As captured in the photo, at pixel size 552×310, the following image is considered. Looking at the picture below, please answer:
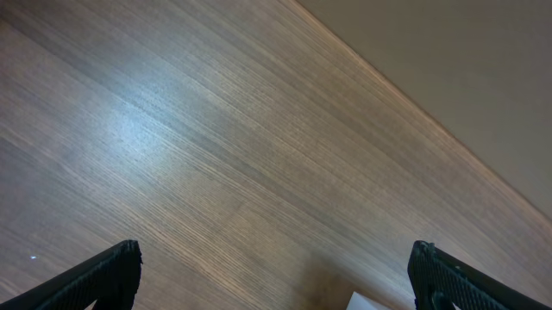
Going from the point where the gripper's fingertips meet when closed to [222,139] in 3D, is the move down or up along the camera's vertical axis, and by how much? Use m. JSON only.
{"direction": "up", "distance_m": 0.055}

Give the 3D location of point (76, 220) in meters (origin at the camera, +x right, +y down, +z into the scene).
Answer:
(-0.239, 0.076, 0.331)

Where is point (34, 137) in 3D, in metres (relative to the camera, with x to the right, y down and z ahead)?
(-0.289, -0.023, 0.331)

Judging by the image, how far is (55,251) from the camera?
323 millimetres

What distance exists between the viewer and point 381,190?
415 millimetres

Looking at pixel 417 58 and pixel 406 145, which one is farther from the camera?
pixel 406 145

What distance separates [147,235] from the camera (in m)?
0.34

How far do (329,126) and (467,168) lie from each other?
24.6 centimetres

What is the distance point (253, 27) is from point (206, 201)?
0.833 ft

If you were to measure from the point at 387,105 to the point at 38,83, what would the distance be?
1.550 ft

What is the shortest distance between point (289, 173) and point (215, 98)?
144 mm

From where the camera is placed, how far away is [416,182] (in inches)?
16.87

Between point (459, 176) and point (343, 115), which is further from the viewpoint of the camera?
point (459, 176)

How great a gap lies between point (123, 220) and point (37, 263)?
0.329 ft

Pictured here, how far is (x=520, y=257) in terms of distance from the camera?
1.485ft

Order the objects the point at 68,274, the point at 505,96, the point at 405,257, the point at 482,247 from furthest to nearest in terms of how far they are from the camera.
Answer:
the point at 482,247
the point at 405,257
the point at 505,96
the point at 68,274

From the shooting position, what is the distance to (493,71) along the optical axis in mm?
317

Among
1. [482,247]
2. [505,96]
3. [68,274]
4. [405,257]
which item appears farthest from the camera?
[482,247]

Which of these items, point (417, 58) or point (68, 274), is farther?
point (417, 58)

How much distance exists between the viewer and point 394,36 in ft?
1.19

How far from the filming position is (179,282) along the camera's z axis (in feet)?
1.14

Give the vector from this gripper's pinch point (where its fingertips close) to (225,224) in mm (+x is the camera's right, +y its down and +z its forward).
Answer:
(-66, 55, 270)

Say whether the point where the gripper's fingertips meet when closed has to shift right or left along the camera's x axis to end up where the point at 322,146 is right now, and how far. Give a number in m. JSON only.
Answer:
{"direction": "right", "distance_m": 0.066}

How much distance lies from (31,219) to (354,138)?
0.42 meters

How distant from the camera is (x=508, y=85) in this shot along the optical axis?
320 millimetres

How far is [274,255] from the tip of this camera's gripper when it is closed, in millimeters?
295

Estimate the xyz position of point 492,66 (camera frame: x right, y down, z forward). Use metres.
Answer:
(0.245, -0.101, 0.313)
